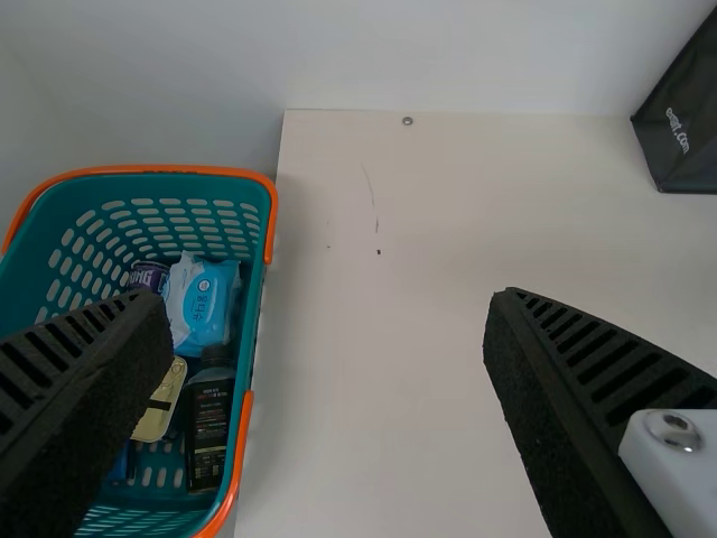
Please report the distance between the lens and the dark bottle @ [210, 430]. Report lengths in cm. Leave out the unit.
47.9
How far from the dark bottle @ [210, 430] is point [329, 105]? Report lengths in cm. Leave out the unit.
43.4
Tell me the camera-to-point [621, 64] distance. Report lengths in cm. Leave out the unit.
53.6
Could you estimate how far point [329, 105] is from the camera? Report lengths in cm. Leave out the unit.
59.7
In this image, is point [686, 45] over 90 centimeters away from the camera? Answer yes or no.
no
